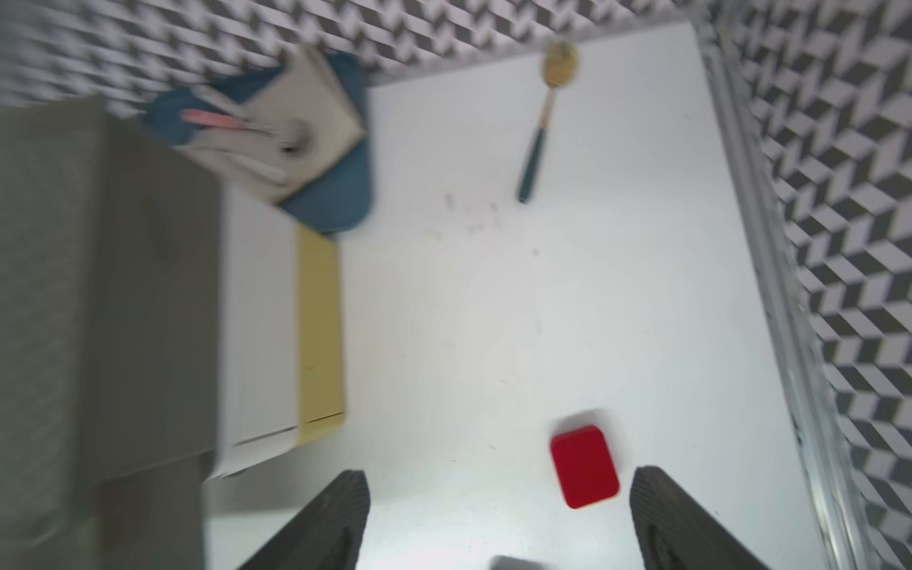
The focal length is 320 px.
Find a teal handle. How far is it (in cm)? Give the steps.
Position in the image: (527, 185)
Edges: (522, 202), (542, 127)
Apparent span = √((542 − 522)² + (202 − 127)²) = 78 px
True span ≈ 8.9 cm
Depth = focal length × true span ÷ apparent span = 320 × 8.9 ÷ 78 = 36.5 cm
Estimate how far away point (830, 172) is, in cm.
32.4
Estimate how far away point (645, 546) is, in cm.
8.3
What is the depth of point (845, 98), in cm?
30.3
